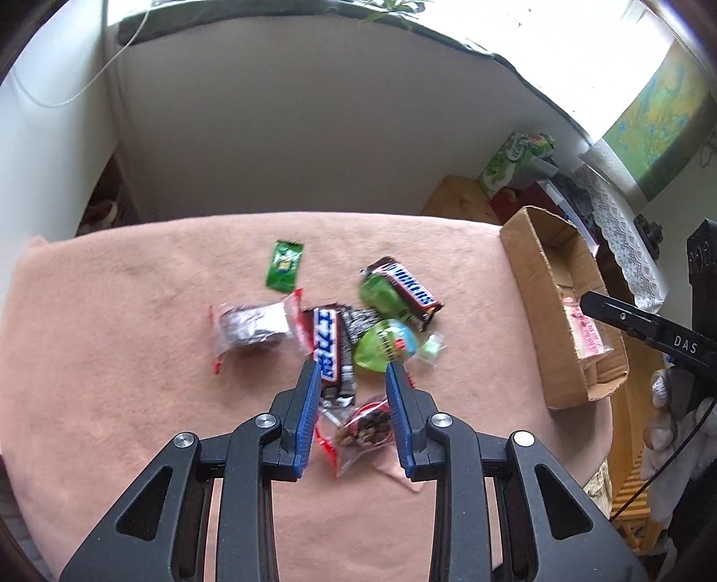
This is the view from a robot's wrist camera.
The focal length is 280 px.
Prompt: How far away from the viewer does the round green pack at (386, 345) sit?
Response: About 20.9 centimeters.

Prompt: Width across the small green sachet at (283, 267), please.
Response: About 2.4 centimeters.

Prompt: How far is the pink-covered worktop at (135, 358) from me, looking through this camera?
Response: About 16.3 centimeters.

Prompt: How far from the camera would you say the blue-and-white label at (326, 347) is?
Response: About 19.5 centimeters.

